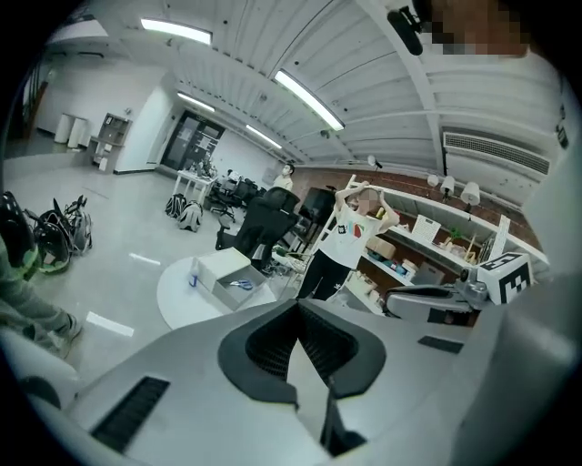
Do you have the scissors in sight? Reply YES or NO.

YES

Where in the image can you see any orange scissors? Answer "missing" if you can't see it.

missing

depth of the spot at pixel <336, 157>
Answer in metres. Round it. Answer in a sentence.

I'd say 3.5 meters.

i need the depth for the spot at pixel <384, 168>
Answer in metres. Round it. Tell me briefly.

Roughly 2.2 meters from the viewpoint.

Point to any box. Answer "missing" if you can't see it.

<218, 270>

